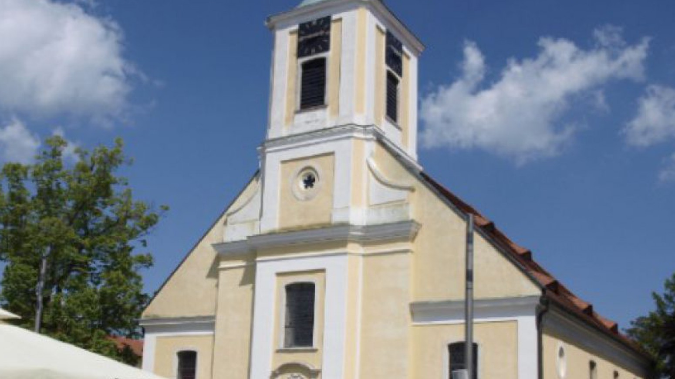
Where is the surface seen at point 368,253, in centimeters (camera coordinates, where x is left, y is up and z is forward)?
(-90, -183, 2492)

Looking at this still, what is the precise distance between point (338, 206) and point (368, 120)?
2.90 m

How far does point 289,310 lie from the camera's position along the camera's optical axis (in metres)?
25.7

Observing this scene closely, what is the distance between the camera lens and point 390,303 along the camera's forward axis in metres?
24.1

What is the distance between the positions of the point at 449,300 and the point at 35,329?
566 inches

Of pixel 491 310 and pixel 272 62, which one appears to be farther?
pixel 272 62

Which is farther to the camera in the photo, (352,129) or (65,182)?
(65,182)

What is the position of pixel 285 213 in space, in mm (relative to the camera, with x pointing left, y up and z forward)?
(1617, -748, 26504)

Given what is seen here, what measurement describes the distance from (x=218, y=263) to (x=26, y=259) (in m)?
8.26

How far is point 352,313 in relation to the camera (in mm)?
24277

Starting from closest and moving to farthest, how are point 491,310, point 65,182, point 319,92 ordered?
point 491,310 → point 319,92 → point 65,182

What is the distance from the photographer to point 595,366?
90.4ft

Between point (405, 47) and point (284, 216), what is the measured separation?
735cm

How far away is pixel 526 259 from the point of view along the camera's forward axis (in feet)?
98.8

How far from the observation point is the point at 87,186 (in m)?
32.3

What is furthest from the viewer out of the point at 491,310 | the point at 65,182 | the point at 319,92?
the point at 65,182

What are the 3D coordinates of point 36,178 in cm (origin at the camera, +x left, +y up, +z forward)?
(1135, 43, 3222)

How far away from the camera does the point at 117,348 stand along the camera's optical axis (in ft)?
102

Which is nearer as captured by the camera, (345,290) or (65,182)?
(345,290)

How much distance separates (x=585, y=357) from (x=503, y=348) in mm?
5317

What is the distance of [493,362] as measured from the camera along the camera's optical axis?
22.4 metres

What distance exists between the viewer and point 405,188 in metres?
25.0

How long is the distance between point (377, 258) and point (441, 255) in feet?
6.32
